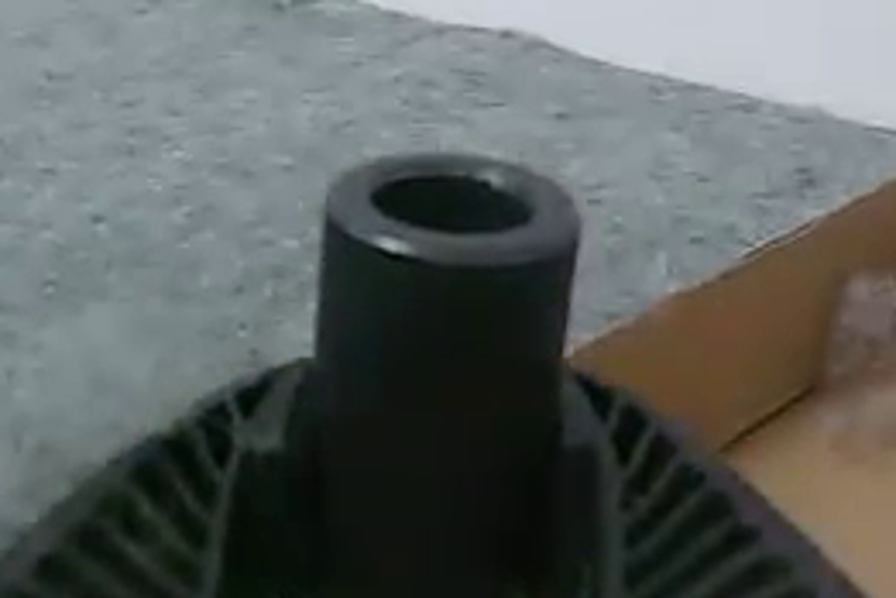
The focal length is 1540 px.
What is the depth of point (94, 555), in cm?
9.9
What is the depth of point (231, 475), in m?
0.110
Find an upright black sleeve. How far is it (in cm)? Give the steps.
Location: (448, 396)
Endpoints: (308, 407), (558, 425)
Apparent size = √((558 - 308)² + (425 - 407)²) = 251 px
Actual size ≈ 1.9 cm
Depth = focal length × actual size / apparent size = 1540 × 1.9 / 251 = 11.7 cm
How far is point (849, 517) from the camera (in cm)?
28.9
